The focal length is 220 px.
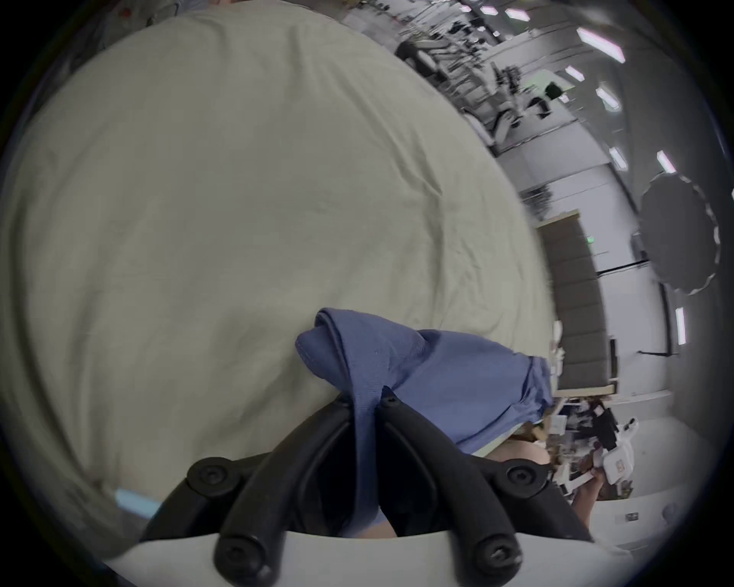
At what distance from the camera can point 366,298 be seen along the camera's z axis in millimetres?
181

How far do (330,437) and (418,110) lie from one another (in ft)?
1.890

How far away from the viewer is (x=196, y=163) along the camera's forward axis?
10.9cm

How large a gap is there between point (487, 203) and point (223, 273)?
22.45 inches

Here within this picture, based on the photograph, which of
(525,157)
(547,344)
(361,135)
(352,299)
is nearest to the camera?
(352,299)

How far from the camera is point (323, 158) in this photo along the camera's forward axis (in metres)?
0.181

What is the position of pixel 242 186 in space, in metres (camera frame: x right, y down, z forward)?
(-0.092, -0.080, 0.131)

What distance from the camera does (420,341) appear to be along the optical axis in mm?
187

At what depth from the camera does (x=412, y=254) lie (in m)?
0.227

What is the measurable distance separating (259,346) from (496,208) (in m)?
0.653

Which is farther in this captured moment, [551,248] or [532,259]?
[551,248]

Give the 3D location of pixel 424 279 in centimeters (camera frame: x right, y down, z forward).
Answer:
(6.2, -1.6, 23.1)

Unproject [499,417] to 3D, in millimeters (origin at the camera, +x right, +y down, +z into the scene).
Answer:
(204, 192, 261)

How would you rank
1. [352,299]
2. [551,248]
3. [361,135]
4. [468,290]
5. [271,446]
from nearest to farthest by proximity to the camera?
[271,446]
[352,299]
[361,135]
[468,290]
[551,248]

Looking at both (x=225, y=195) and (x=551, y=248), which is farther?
(x=551, y=248)

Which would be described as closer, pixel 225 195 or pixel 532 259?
pixel 225 195

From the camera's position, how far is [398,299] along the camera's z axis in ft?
0.667

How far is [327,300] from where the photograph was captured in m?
0.160

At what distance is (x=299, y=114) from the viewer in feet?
0.564

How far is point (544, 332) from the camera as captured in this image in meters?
0.699

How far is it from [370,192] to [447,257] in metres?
0.133

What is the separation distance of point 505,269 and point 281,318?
480 mm

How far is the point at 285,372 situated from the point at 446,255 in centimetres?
23.6
